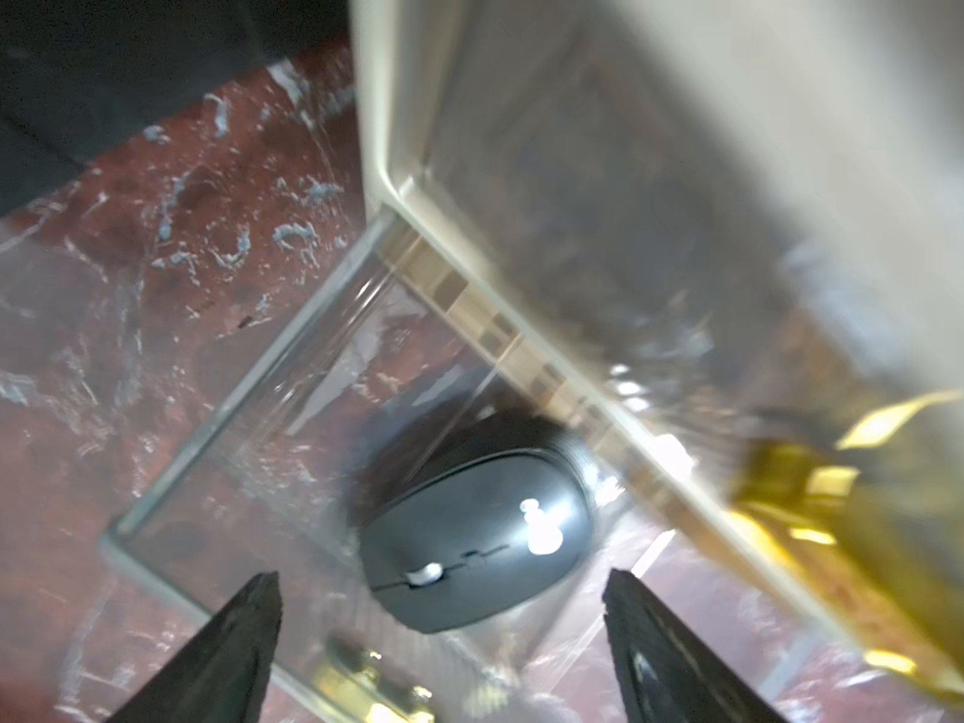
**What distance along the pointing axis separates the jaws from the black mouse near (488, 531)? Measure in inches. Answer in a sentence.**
Along where the gripper points, the separation between its tips and the black mouse near (488, 531) is 1.6 inches.

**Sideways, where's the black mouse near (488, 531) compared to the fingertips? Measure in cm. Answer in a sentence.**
I need to move sideways to line up with the black mouse near (488, 531), and the move is 1.6 centimeters right.

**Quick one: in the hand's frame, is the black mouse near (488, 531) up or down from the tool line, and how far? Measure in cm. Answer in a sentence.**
The up/down offset of the black mouse near (488, 531) from the tool axis, in the end effector's frame, is 2.8 centimeters down.

